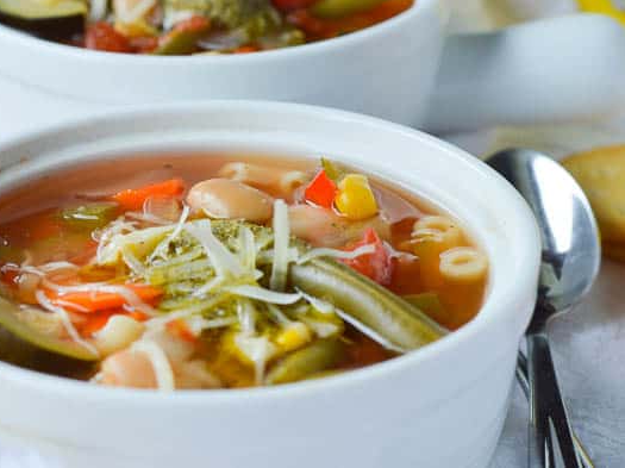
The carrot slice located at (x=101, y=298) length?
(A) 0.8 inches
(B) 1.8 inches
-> A
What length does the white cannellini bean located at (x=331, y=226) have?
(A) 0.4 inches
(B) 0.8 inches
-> B
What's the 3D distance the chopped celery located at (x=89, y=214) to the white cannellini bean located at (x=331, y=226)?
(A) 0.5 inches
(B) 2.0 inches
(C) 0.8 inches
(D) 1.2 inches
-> B
